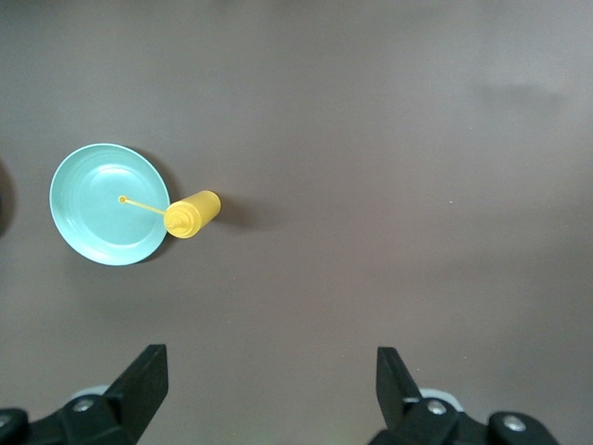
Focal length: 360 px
- Give the depth of the mustard bottle @ (x=194, y=213) relative to the camera. Measure in centimeters.
- 45.3 cm
- Give the depth of the spot at (x=497, y=115) relative to the camera. Measure in centimeters.
- 54.8 cm
- Give the depth of the spot at (x=526, y=152) relative to the camera. Measure in centimeters.
- 55.7 cm
- Give the depth of the spot at (x=553, y=198) relative to the camera. Measure in centimeters.
- 57.0 cm
